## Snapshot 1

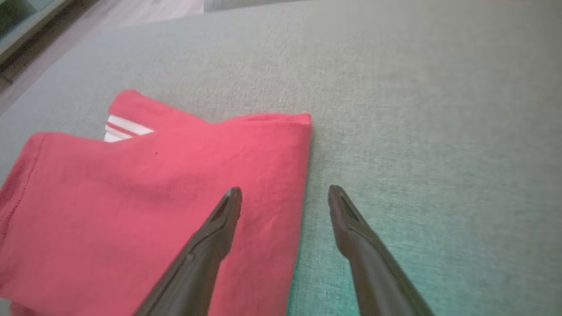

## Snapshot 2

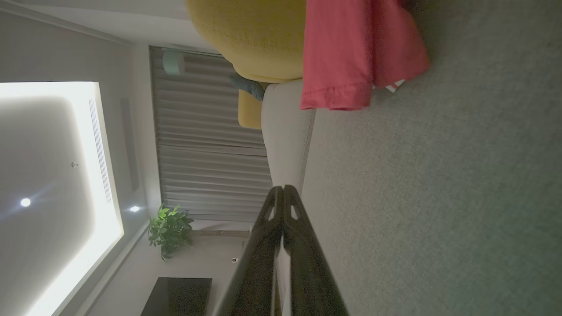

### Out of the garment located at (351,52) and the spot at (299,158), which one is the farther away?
That's the spot at (299,158).

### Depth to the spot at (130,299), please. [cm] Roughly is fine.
The spot at (130,299) sits about 258 cm away.

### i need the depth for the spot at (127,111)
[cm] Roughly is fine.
Maybe 325 cm.

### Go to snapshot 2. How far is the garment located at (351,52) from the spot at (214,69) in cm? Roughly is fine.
About 387 cm apart.

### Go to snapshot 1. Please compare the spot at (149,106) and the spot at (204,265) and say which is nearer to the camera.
The spot at (204,265), I think.

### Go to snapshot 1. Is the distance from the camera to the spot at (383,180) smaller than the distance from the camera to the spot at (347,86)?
yep

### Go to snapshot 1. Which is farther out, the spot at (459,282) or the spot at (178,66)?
The spot at (178,66), I'd say.

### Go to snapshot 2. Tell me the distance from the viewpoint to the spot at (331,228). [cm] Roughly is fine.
Looks like 27 cm.

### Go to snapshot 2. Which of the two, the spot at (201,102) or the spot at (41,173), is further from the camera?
The spot at (201,102) is further away.

